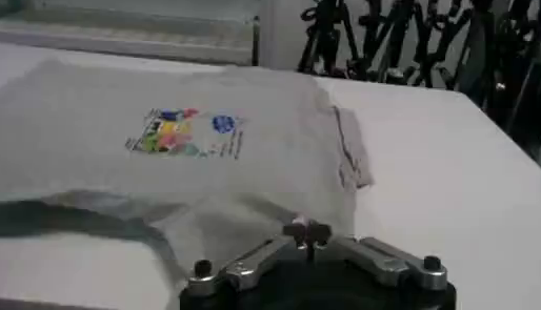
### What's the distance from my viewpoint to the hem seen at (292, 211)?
37.0 cm.

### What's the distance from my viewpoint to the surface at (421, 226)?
37.5 cm.

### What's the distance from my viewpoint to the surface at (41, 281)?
30.4 cm.

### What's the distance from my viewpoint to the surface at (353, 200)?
40.3 cm.

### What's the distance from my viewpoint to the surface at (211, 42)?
121.3 cm.

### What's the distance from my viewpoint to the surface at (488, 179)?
45.7 cm.

